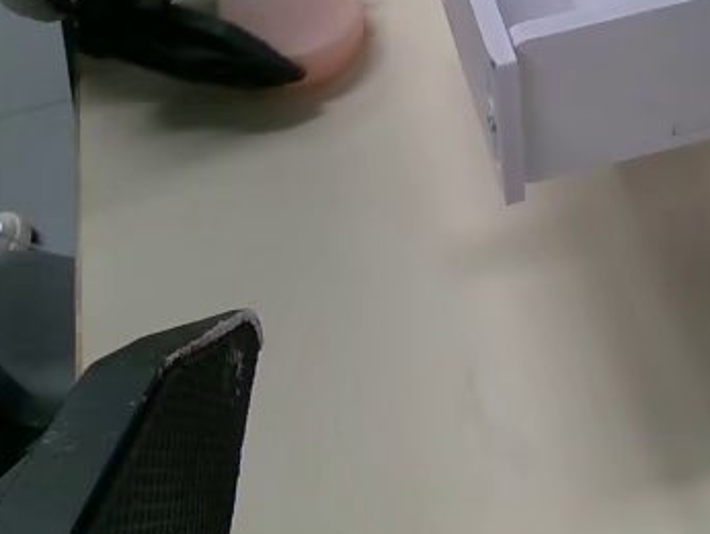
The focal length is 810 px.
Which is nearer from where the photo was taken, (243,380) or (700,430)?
(243,380)

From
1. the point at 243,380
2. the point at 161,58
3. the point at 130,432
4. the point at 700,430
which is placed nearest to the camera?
the point at 130,432

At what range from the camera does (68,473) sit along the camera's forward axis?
2.63 inches

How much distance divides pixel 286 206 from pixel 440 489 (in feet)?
0.380

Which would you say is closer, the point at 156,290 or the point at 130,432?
the point at 130,432

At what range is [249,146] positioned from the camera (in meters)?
0.310

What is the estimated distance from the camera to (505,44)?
0.500 ft

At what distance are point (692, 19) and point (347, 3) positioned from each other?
0.193 metres

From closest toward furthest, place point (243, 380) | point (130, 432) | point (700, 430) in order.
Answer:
1. point (130, 432)
2. point (243, 380)
3. point (700, 430)

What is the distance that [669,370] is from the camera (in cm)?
23.2

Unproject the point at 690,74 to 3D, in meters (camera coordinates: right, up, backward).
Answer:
(0.071, 0.041, -0.163)

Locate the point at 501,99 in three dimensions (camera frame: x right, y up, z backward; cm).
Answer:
(2.9, 3.3, -15.7)

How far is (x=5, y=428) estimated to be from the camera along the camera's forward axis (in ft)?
1.347

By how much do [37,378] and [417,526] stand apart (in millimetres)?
265

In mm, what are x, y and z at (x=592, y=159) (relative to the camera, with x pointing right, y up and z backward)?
(55, 25, -181)

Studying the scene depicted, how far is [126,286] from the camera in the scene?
0.951 feet

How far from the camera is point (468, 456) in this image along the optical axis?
23.3cm

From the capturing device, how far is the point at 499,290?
25.7 centimetres

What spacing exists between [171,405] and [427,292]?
0.619 ft

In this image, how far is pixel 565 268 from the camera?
0.256 meters

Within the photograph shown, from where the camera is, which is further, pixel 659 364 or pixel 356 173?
pixel 356 173

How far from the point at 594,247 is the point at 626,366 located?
43 mm

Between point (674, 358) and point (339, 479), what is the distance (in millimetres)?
106
